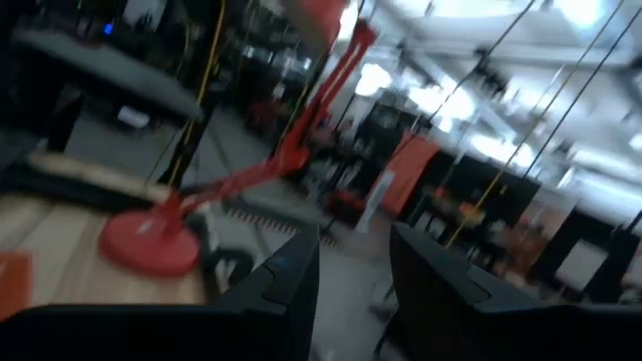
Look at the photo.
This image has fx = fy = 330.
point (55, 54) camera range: 74 centimetres.
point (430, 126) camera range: 473 centimetres.
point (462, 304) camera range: 6 centimetres.
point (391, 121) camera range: 451 centimetres.
